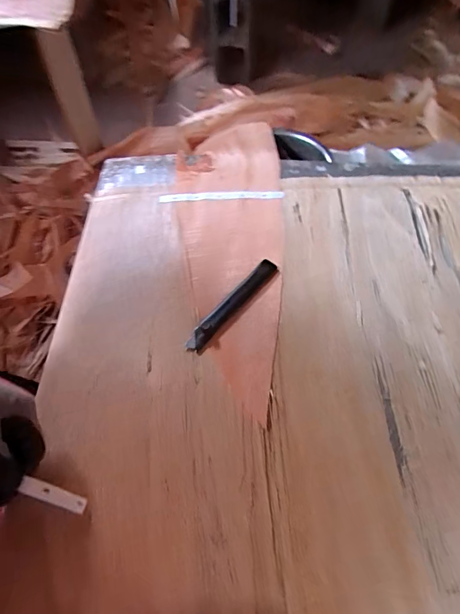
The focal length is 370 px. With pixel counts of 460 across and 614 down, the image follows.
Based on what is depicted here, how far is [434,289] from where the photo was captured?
1.492ft

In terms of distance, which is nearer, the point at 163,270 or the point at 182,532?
the point at 182,532

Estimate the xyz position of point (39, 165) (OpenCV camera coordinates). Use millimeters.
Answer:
(-843, -625, 1636)

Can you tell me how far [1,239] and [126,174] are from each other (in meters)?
1.124

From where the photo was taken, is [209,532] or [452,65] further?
[452,65]

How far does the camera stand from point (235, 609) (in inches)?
11.84

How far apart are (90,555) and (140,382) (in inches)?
6.27

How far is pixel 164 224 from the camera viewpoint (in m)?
0.514

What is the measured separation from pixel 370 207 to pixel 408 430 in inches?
11.80

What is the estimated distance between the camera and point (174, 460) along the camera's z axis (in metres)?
0.361

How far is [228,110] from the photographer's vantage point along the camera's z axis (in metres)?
1.590

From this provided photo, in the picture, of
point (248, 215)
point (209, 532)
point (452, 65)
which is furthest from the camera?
point (452, 65)

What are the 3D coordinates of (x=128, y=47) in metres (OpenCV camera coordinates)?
(-0.575, -1.468, 2.097)

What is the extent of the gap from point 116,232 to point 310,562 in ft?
1.467

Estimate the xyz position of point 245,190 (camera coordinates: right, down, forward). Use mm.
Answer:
(23, -171, 542)

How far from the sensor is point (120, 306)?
464mm

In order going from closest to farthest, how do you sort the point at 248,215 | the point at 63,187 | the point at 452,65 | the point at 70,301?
the point at 70,301
the point at 248,215
the point at 63,187
the point at 452,65

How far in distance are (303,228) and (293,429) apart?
10.56 inches

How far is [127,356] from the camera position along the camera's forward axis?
1.380ft

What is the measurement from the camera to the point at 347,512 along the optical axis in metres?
0.338

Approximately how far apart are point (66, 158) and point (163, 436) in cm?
166.9

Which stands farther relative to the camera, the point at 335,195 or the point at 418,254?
the point at 335,195

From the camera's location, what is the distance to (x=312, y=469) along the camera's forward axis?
35.4cm
